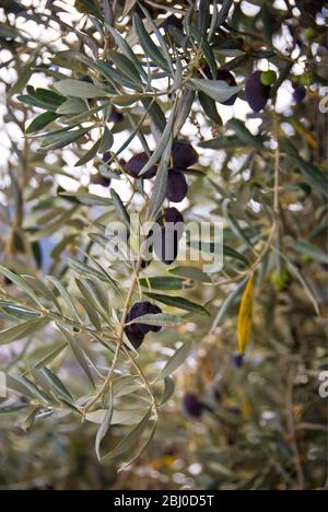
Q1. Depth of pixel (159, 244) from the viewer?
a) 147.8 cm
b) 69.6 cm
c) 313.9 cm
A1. b)

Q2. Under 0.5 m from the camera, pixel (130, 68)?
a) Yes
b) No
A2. b)

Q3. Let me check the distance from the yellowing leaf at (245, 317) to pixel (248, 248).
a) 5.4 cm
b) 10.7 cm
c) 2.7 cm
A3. b)

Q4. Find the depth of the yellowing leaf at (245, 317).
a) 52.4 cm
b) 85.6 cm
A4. b)

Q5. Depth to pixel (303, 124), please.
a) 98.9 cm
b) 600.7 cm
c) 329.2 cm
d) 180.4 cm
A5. a)

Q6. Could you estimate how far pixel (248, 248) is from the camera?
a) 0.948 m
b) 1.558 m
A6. a)

